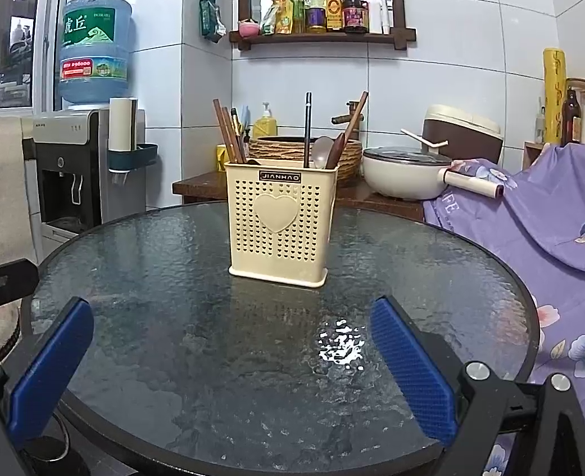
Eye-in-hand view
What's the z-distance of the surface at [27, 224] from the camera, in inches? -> Estimated at 39.3 in.
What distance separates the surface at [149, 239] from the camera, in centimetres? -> It's roughly 58.6 cm from the lens.
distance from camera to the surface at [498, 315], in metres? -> I'd estimate 0.391 m.
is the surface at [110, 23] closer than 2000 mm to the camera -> Yep
